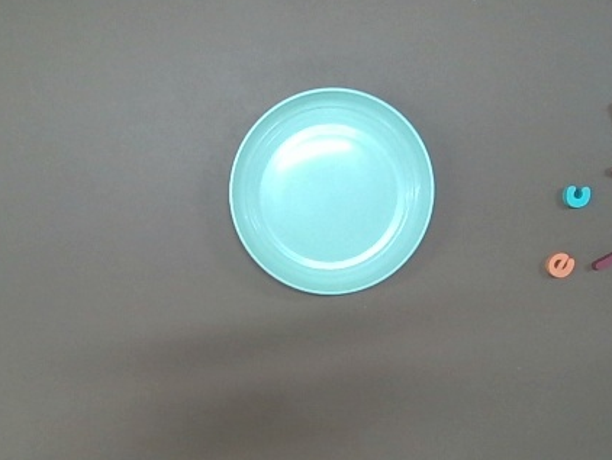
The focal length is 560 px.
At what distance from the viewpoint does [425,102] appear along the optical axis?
578 millimetres

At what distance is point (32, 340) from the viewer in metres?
0.558

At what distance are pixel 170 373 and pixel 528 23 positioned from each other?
50.1 cm

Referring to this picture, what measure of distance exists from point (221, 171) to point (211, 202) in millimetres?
32

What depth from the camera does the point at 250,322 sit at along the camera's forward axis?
574 mm

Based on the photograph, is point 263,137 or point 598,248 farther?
point 598,248

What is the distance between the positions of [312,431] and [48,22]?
490mm

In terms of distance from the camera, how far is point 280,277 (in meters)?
0.552

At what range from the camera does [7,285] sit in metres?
0.554

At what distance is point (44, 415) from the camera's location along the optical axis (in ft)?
1.845

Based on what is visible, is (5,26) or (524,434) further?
(524,434)

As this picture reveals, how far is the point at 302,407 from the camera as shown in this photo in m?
0.582

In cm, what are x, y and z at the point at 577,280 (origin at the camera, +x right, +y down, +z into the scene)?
(28.1, 5.4, 59.9)

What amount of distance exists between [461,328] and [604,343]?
15.3 centimetres

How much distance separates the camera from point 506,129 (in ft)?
1.921

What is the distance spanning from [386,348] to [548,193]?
22.8 cm

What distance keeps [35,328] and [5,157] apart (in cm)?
17.6

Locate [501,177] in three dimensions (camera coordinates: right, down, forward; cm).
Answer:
(19.6, -5.1, 58.7)

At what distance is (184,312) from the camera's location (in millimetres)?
569

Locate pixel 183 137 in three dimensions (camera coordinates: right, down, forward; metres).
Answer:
(-0.122, -0.091, 0.561)
